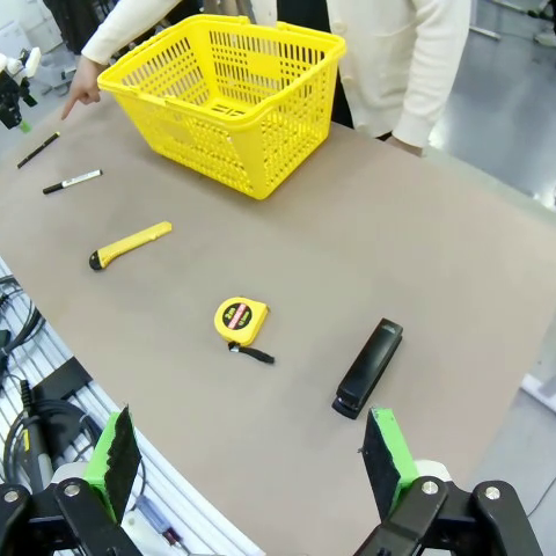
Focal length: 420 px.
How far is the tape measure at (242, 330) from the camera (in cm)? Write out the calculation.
Actual size ≈ 7.4 cm
Opposite edges: (239, 297), (245, 353)
Size in the image = √((245 - 239)² + (353 - 297)²) = 56 px
Depth = focal length × actual size / size in the image = 420 × 7.4 / 56 = 55.5 cm
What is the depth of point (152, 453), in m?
0.620
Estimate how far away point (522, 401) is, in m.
1.224
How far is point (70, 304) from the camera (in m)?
0.626
